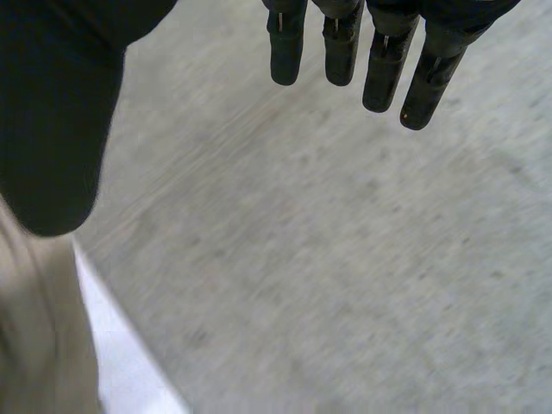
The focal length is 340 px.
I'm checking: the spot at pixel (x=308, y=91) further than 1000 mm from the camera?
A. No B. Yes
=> A
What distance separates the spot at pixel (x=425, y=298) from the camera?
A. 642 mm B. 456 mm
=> B
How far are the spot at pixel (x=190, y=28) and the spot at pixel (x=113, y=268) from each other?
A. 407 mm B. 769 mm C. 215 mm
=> A
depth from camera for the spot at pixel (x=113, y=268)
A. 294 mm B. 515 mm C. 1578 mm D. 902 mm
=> B
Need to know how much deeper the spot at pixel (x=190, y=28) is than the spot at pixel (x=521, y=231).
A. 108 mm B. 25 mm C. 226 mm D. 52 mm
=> A
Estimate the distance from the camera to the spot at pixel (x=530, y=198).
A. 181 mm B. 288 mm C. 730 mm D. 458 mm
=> D
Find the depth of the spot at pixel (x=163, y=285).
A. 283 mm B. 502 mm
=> B
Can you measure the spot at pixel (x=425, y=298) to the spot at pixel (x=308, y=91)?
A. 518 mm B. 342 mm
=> B
